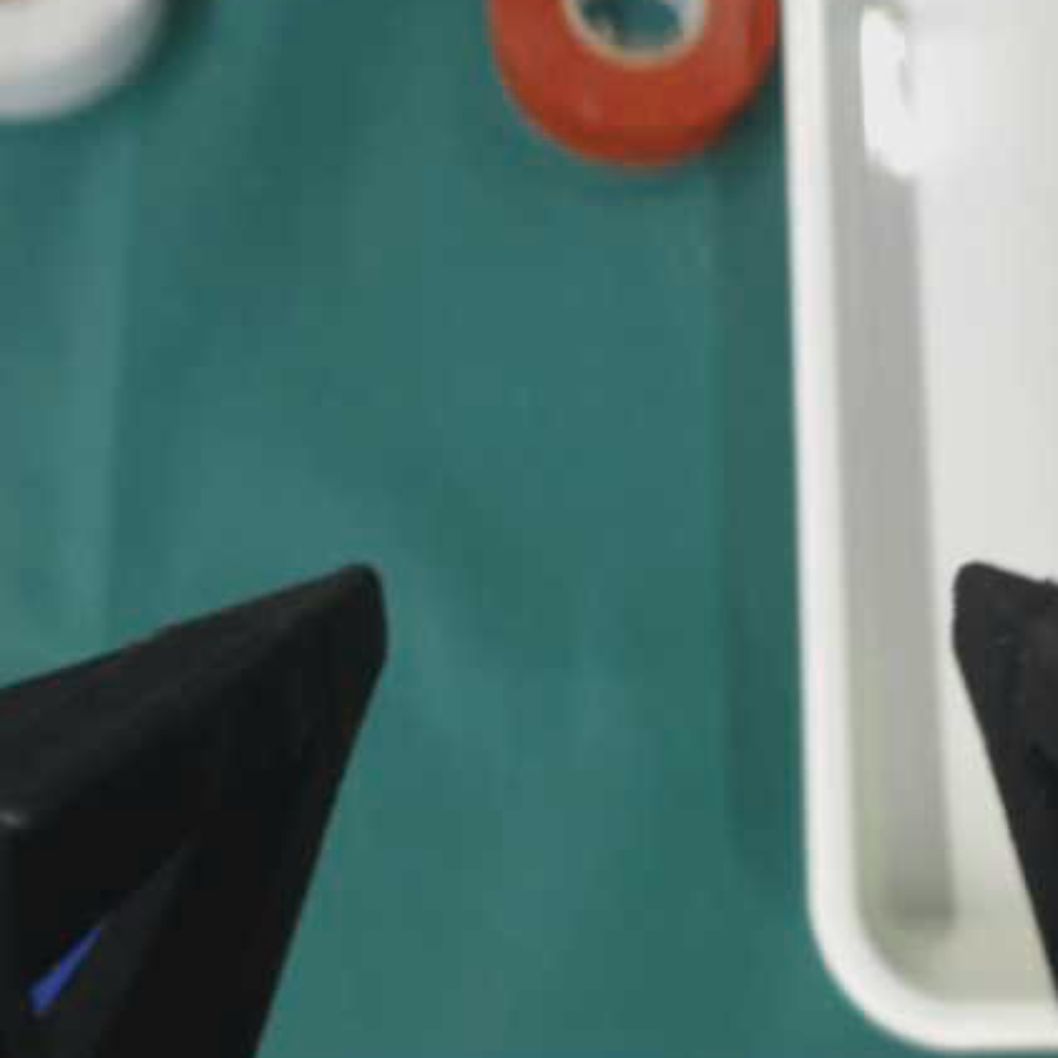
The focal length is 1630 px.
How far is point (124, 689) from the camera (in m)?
0.113
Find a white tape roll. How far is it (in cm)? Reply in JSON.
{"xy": [36, 38], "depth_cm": 37.7}
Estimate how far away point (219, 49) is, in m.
0.401
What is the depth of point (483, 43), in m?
0.411
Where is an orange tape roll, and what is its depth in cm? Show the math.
Position in the image: (621, 101)
Endpoints: (493, 45), (775, 45)
Apparent size = 775 - 493 = 282 px
Physical size ≈ 6.9 cm
Distance = focal length × physical size / apparent size = 1630 × 6.9 / 282 = 39.9 cm
